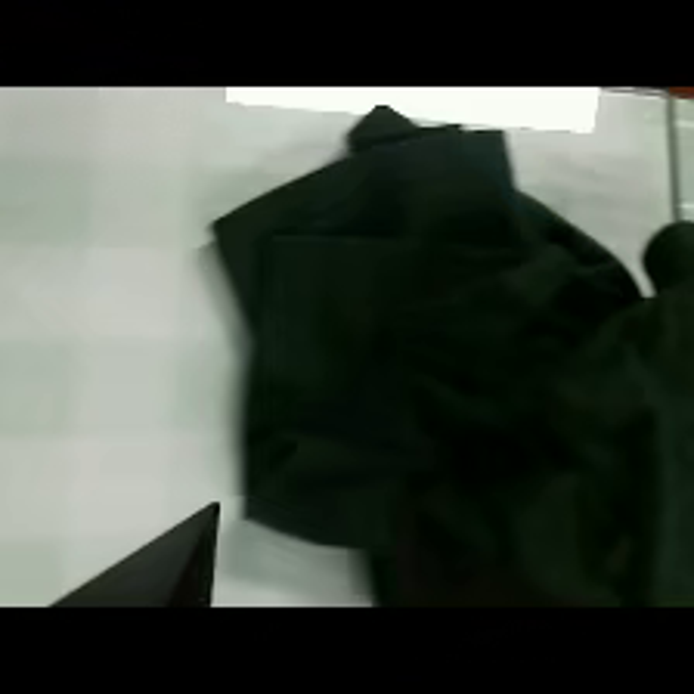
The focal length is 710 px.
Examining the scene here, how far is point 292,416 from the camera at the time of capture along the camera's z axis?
317 millimetres

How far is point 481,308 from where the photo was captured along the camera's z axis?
0.318m

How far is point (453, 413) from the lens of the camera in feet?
1.031

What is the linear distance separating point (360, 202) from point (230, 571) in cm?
17.8

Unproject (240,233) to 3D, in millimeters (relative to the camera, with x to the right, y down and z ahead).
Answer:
(-28, -70, 326)

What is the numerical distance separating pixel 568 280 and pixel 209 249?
16.4cm

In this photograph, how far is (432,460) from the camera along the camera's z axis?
0.316 metres

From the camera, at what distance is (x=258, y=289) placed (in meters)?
0.323

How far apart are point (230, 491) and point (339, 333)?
0.282 feet

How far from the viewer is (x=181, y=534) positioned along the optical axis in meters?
0.167

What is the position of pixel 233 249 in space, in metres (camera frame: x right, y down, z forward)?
(-0.031, -0.062, 0.325)

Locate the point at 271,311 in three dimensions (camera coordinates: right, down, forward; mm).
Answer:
(-14, -34, 321)

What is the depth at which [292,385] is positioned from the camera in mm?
317

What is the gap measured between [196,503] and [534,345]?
16.5 centimetres

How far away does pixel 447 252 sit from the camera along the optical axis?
0.326 meters

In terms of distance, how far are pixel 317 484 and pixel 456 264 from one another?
0.390 feet

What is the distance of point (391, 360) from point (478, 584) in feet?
0.615

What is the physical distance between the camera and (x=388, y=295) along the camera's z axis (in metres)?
0.324
